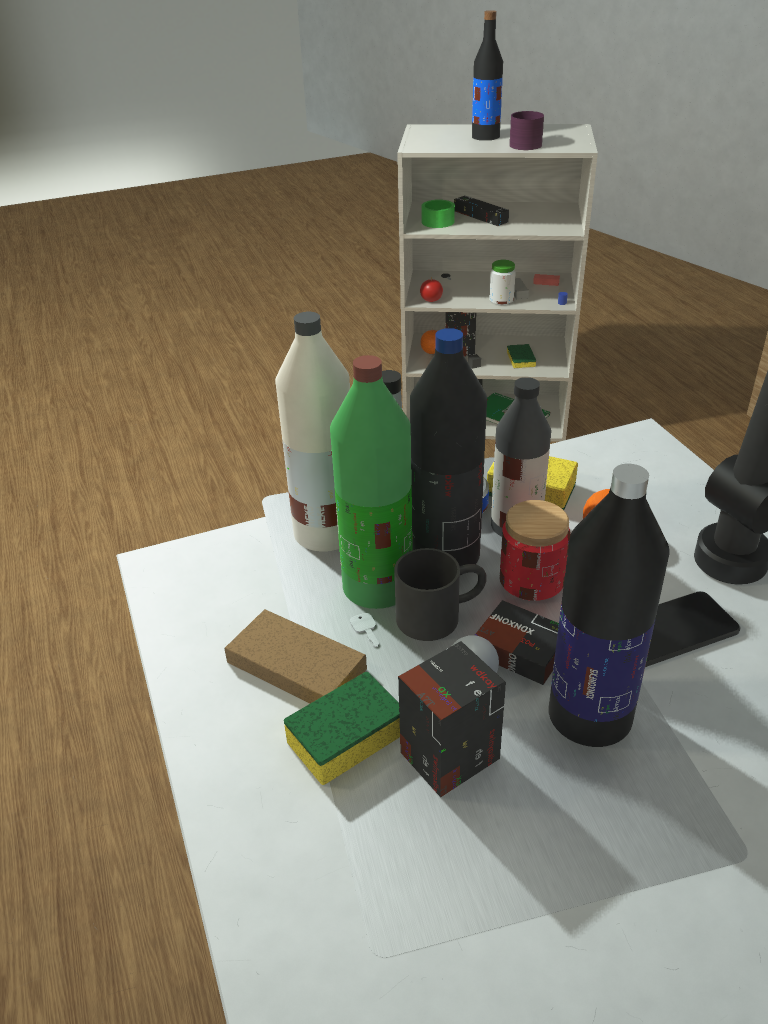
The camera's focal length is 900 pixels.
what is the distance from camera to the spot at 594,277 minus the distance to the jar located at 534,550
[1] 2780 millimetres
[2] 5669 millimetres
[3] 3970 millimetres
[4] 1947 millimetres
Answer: [1]
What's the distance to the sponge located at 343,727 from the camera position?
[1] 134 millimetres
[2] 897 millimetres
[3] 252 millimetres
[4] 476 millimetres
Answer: [2]
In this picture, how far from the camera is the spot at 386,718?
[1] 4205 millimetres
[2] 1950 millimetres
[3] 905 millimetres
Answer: [3]
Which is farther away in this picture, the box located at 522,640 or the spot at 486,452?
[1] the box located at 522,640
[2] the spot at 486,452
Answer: [2]
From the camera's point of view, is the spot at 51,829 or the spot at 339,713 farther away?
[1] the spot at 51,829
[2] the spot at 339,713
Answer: [1]
